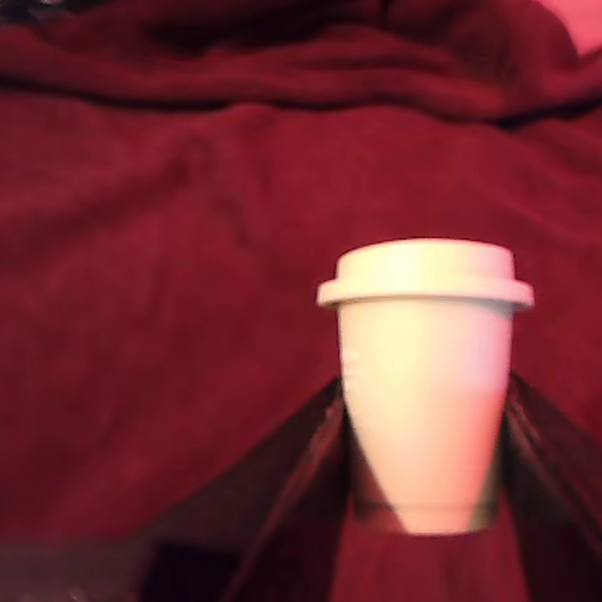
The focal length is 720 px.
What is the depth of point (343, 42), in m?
0.371
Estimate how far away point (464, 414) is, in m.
0.107
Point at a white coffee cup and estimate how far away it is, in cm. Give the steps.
Position in the image: (425, 305)
Endpoints: (424, 240), (424, 533)
Size in the image = 533 − 240 = 293 px
Actual size ≈ 4.2 cm
Distance from the camera = focal length × actual size ÷ size in the image = 720 × 4.2 ÷ 293 = 10.3 cm
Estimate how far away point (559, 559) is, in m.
0.090
